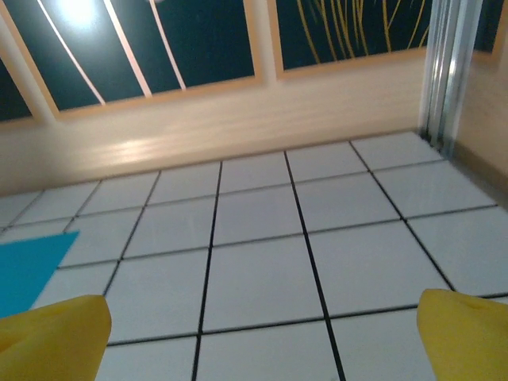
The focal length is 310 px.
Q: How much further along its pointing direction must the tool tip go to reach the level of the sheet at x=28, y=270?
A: 20.3 cm
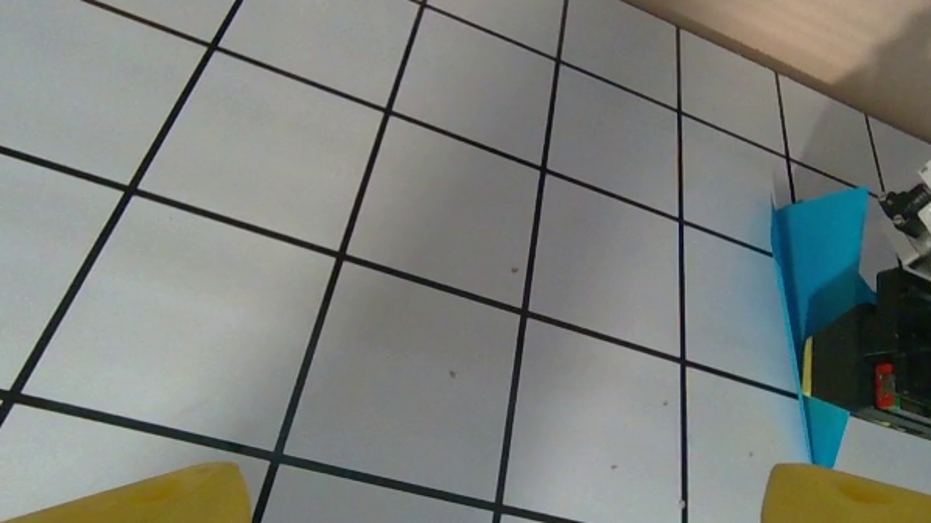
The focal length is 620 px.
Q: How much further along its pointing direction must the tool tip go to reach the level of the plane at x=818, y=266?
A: 27.1 cm
